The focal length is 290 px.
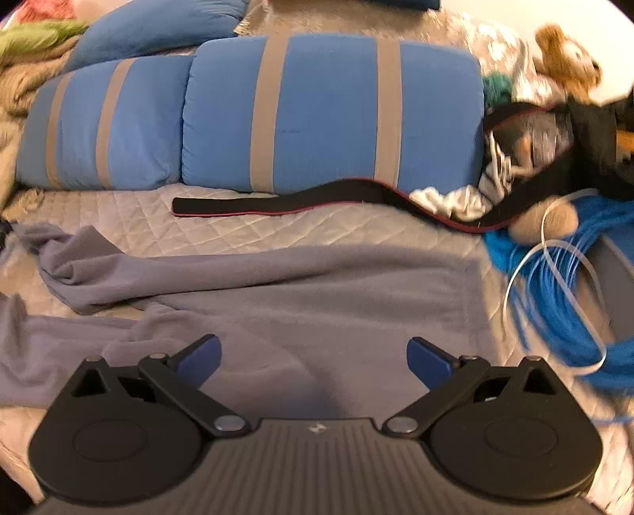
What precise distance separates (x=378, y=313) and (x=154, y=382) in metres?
0.226

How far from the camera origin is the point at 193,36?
48.5cm

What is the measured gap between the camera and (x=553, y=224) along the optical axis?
32.2 centimetres

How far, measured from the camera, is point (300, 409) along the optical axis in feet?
0.570

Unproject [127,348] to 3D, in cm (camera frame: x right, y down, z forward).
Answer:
(-14.2, 6.0, 18.4)

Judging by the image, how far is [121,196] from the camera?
51.3 cm

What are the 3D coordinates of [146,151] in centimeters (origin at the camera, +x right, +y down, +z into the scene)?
(-34.8, -24.1, 50.2)

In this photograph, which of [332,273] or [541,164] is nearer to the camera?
[332,273]

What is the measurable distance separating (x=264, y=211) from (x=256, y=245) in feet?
0.276

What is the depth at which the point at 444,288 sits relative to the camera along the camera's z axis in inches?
11.60

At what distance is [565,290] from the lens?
292 millimetres

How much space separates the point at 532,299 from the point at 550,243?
9.1 cm

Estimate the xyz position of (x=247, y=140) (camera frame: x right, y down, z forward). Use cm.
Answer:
(-12.1, -22.7, 48.2)

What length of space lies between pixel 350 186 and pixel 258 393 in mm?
367

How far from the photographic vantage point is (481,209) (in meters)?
0.428

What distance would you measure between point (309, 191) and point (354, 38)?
0.316 metres

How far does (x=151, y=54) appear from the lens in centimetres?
52.1

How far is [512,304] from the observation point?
306 mm

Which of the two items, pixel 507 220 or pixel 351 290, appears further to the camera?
pixel 507 220

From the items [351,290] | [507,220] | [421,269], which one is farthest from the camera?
[507,220]

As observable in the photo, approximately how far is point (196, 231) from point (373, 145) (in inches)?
12.59

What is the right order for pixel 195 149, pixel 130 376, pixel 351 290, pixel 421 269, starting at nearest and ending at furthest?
pixel 130 376 < pixel 351 290 < pixel 421 269 < pixel 195 149

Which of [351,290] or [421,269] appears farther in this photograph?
[421,269]
